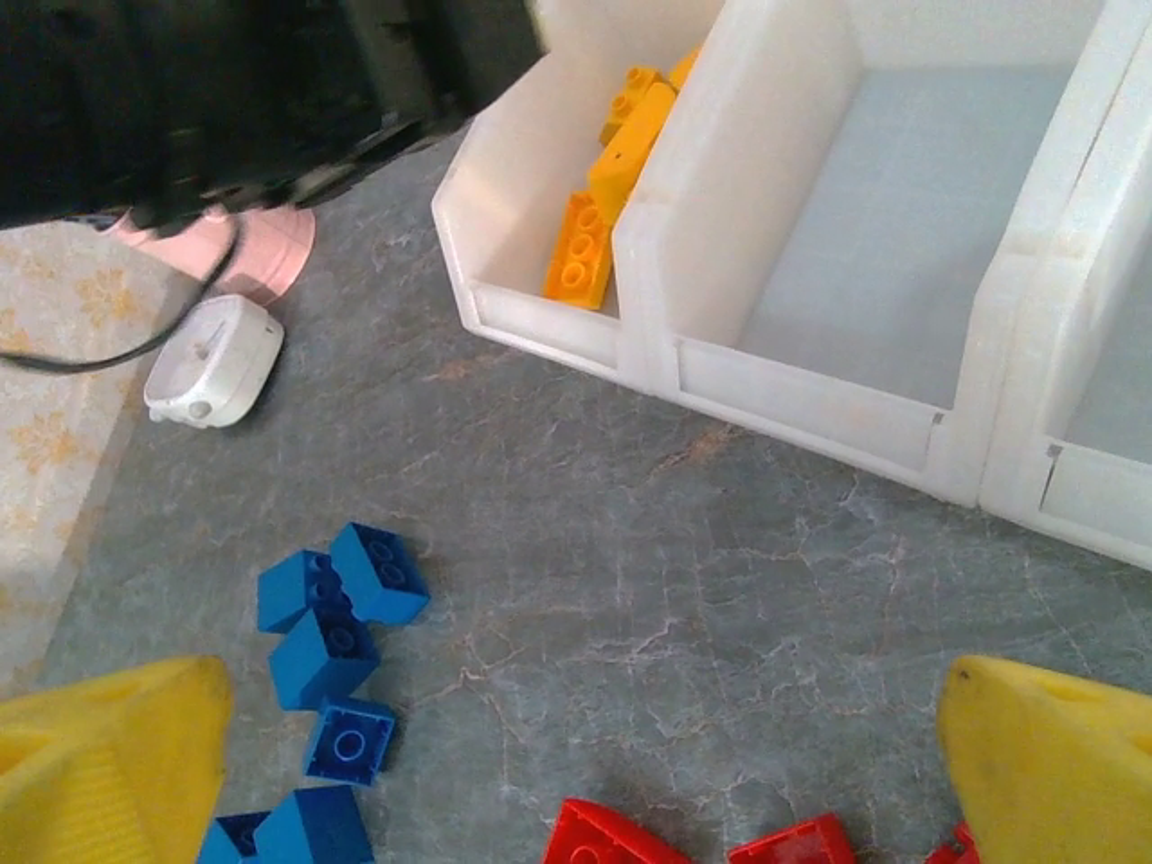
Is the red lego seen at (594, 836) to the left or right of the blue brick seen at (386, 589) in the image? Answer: right
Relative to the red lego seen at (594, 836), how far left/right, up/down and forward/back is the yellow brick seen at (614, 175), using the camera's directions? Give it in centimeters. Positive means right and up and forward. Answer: 1.0, 25.8, 7.6
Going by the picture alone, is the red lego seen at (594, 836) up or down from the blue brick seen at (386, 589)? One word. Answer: down
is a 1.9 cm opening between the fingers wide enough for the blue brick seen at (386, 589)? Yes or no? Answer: no
